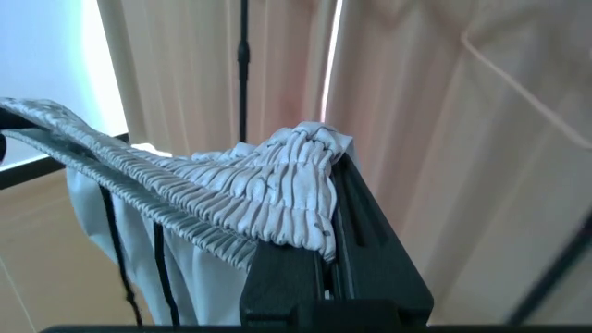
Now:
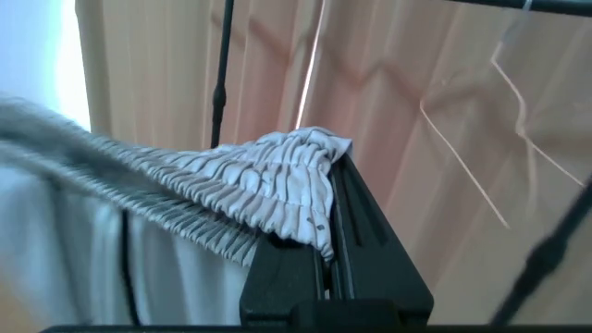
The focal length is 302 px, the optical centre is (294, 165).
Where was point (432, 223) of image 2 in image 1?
[482, 168]
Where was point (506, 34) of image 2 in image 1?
out of view
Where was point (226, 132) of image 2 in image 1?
[254, 96]
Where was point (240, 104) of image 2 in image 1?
[265, 65]
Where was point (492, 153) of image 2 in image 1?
[553, 81]
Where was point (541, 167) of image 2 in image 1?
out of view
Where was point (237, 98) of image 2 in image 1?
[262, 59]
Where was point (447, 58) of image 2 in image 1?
out of view
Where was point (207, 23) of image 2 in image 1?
out of view
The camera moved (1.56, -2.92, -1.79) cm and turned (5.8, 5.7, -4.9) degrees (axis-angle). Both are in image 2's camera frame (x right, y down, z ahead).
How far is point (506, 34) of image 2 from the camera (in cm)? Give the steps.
Match in image 1: out of view, so can't triangulate
Depth by eye ≈ 51.9 cm
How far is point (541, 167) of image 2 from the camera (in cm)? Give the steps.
Match in image 1: out of view, so can't triangulate
Depth by eye ≈ 55.6 cm
